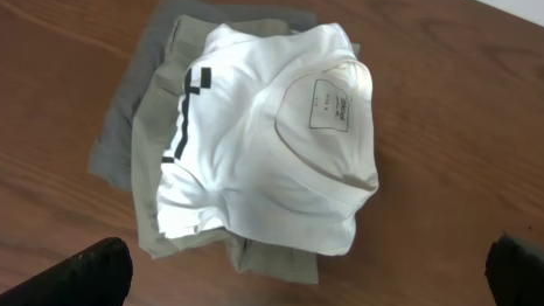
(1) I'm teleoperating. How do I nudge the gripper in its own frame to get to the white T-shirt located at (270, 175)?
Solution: left by 3.8 cm, down by 13.2 cm, forward by 23.0 cm
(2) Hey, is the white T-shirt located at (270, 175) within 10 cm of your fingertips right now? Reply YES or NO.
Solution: NO
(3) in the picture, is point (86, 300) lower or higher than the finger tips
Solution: lower
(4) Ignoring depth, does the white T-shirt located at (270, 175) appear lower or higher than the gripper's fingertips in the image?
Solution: higher
